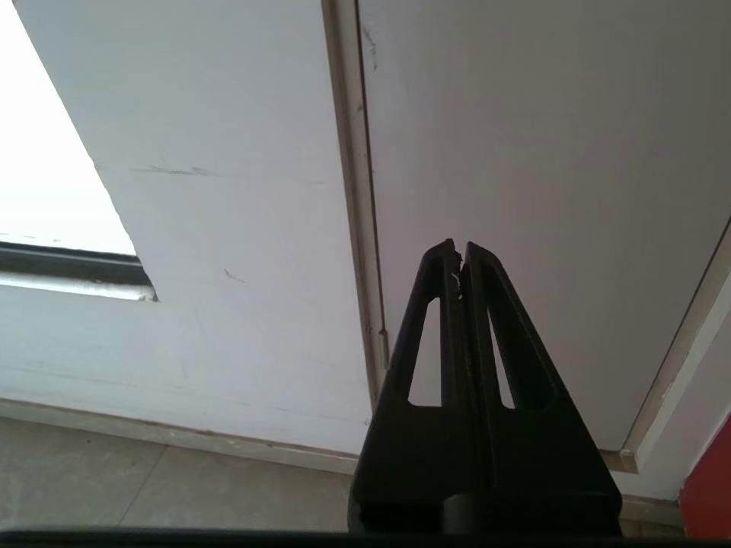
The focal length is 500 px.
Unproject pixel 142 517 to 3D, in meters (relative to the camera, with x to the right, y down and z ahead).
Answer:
(-0.514, 0.564, 1.188)

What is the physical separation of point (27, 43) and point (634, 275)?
3.113ft

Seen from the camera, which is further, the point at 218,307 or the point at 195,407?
the point at 195,407

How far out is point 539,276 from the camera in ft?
2.53

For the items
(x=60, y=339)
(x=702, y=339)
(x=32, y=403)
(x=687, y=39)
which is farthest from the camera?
(x=32, y=403)

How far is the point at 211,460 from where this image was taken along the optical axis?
1273 millimetres

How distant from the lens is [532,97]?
0.60 m

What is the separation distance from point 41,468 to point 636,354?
1407mm

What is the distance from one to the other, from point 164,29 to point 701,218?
0.74 metres

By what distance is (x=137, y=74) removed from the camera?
686 millimetres

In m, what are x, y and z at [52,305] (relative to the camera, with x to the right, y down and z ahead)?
(-0.628, 0.064, 1.061)

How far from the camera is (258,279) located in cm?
88.0

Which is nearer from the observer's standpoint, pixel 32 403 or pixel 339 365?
pixel 339 365

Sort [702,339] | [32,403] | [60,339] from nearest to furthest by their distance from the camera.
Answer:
1. [702,339]
2. [60,339]
3. [32,403]

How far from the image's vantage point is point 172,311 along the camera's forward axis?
0.99 meters

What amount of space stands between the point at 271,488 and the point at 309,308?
56.4 cm

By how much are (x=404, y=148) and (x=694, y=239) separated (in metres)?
0.43

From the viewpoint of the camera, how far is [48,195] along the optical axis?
3.124 feet

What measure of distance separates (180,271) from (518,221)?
1.925 ft

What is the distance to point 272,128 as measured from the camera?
0.69 meters

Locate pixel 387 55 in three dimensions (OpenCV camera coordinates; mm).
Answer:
(28, -274, 623)

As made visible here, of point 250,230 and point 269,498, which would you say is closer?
point 250,230

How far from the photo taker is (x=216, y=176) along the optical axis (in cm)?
76.0
